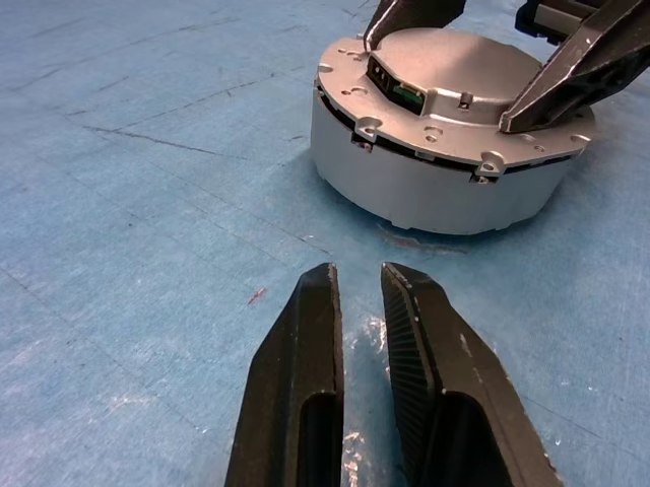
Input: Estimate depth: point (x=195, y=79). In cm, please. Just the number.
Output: 21.2
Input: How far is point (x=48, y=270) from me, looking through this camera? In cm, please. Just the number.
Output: 12.0
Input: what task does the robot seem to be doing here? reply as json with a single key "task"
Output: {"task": "handling a round silver metal part on a blue surface"}
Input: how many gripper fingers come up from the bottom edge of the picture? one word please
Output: two
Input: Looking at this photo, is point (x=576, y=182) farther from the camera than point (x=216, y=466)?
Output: yes
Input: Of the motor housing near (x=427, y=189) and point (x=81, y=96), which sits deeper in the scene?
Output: point (x=81, y=96)
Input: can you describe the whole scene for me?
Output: a round silver metal device with screw holes and a bit of green showing in a slot sits on a scuffed, scratched blue surface. black gripper fingers point in from the bottom of the view, and more dark gripper-like parts reach in at the top right, around the device.
